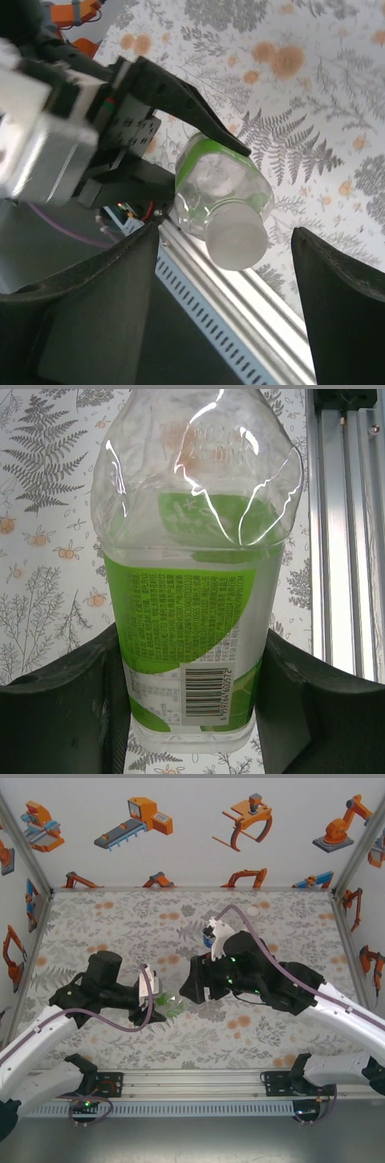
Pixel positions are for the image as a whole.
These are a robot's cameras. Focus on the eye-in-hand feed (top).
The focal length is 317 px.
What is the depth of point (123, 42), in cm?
59.2
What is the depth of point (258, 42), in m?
0.462
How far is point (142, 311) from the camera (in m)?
0.122
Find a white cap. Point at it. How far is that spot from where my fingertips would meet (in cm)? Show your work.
Where the fingertips would meet: at (224, 231), depth: about 14.9 cm
White cap: at (235, 239), depth: about 16.1 cm
Ahead = object depth - fingertip depth = 16.1 - 14.9 = 1.2 cm
Right of the fingertips: about 0.5 cm
Down from the fingertips: about 0.5 cm
Total distance = sqrt(ahead^2 + right^2 + down^2) = sqrt(1.2^2 + 0.5^2 + 0.5^2) = 1.4 cm
